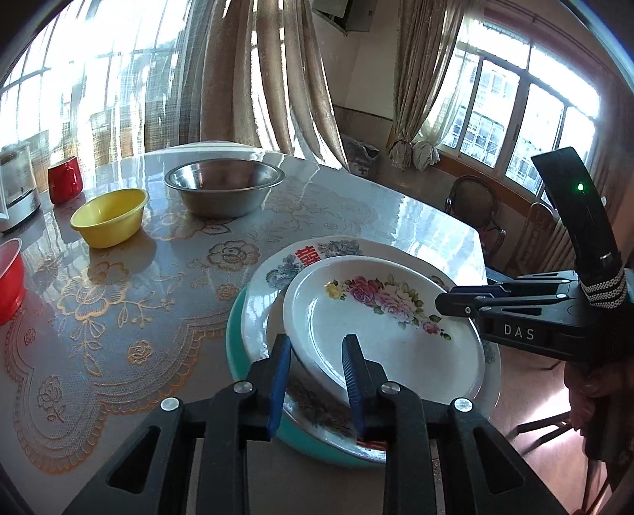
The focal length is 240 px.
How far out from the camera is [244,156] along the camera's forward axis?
1.998ft

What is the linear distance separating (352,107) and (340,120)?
19.5 cm

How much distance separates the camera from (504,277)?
1099 mm

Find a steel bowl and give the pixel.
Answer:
[224, 190]

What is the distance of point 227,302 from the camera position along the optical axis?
198 millimetres

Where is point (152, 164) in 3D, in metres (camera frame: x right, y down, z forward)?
(-0.424, -0.290, 0.482)

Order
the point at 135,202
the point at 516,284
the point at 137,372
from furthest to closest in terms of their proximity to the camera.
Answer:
the point at 135,202
the point at 516,284
the point at 137,372

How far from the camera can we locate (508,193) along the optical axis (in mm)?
1548

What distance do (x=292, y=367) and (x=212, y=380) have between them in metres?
0.061

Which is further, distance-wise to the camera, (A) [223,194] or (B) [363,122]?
(B) [363,122]

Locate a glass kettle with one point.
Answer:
(16,190)

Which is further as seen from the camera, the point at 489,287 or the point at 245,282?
the point at 245,282

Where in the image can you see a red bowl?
[8,281]

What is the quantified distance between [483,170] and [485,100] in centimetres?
72.0

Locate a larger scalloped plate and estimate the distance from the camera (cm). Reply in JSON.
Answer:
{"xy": [274, 285], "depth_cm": 17.0}

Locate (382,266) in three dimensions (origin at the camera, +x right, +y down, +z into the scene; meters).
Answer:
(0.061, -0.008, 0.212)

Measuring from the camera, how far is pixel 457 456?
0.046m

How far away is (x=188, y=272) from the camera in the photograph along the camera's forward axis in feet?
0.708

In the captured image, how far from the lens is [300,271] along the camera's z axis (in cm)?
18.4

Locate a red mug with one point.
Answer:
[65, 180]

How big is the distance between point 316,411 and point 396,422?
0.185 feet

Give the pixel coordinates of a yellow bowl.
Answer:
(109, 218)

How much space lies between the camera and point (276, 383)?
3.23 inches
